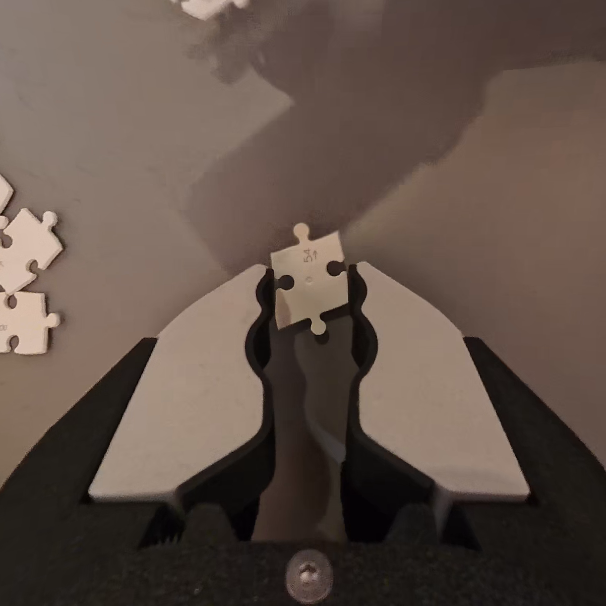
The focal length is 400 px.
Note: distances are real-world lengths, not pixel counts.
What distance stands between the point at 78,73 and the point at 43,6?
1.42 inches

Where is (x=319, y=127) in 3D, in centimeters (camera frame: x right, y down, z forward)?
(0.7, -6.9, 15.6)

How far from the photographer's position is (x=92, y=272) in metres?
0.16

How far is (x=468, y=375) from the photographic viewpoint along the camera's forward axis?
82mm

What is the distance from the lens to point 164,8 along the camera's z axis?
0.17 metres

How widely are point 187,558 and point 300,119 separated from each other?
15.0cm

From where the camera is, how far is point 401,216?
0.489 feet

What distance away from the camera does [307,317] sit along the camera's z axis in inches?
5.70

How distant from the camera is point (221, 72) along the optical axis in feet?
0.53

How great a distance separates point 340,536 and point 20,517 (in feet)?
0.37

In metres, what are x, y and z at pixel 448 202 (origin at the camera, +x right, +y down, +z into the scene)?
(0.055, -0.038, 0.147)

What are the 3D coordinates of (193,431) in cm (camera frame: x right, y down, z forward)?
(-1.9, 2.3, 7.2)

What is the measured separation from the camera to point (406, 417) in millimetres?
74

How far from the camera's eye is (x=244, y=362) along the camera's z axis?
0.284ft

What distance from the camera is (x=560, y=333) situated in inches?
5.45
